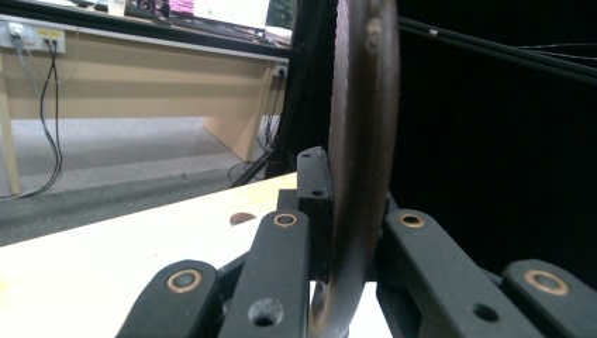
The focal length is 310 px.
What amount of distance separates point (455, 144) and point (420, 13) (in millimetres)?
503

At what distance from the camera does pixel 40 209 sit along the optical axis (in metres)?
1.254

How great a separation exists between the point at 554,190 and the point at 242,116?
1.525 metres

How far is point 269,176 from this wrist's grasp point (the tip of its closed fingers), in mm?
1566

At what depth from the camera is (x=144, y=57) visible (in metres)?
1.340

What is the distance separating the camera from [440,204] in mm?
1173

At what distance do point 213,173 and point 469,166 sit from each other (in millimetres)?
1334

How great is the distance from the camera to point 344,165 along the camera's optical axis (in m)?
0.066

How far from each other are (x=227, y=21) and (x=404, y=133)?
1.275m

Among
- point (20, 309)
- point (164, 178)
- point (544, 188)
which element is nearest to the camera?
point (20, 309)

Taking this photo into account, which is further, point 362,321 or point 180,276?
point 362,321

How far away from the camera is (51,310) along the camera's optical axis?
0.270m

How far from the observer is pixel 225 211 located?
0.487 metres

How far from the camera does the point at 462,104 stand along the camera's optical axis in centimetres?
107.1

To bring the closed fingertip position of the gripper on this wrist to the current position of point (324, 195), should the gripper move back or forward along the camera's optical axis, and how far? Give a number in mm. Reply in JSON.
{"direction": "back", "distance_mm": 25}

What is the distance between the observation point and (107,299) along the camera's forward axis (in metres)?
0.293

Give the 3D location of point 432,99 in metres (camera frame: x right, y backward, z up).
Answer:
(0.500, -1.133, 0.261)

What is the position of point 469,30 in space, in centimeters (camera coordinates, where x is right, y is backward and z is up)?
(58.5, -103.7, 47.5)

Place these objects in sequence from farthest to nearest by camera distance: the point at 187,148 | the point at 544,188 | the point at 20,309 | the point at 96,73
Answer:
the point at 187,148
the point at 96,73
the point at 544,188
the point at 20,309

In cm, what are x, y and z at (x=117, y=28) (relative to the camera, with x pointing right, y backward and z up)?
(-53.1, -89.0, 41.2)

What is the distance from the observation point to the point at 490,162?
104.0cm

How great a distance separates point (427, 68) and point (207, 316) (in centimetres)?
124.6

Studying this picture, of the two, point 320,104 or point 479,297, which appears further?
point 320,104

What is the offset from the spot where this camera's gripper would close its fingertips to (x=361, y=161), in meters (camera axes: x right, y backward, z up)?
(0.003, 0.051, 0.009)

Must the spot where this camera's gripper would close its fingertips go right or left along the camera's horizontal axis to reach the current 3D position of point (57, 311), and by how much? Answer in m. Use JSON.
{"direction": "left", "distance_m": 0.224}

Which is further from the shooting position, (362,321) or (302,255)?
(362,321)

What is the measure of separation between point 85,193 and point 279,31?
1.515 metres
